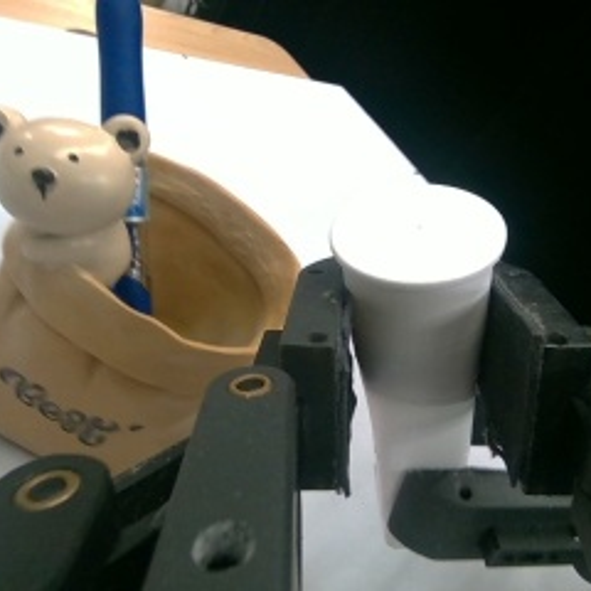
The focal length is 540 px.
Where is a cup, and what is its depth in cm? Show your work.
Location: (419, 232)
Edges: (408, 184), (461, 465)
Apparent size = sqrt((461 - 408)^2 + (465 - 184)^2) = 286 px
True size: about 5.5 cm
Depth = focal length * true size / apparent size = 540 * 5.5 / 286 = 10.4 cm
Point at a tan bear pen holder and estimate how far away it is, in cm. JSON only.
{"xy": [80, 375], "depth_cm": 13.4}
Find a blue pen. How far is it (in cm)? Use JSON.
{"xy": [126, 72], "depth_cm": 14.2}
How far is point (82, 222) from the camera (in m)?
0.113
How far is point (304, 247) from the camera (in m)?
0.325
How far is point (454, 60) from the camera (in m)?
1.104
